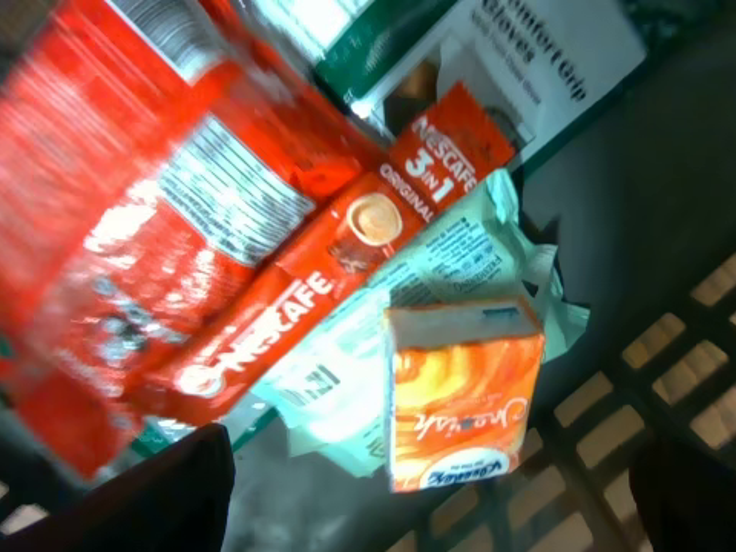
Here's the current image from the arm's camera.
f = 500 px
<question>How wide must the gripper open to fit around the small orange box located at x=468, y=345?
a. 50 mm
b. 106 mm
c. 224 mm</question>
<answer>a.</answer>
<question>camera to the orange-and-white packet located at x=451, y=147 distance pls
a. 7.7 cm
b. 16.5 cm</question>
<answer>b.</answer>
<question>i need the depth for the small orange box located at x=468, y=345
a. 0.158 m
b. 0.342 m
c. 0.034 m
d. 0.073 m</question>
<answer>a.</answer>
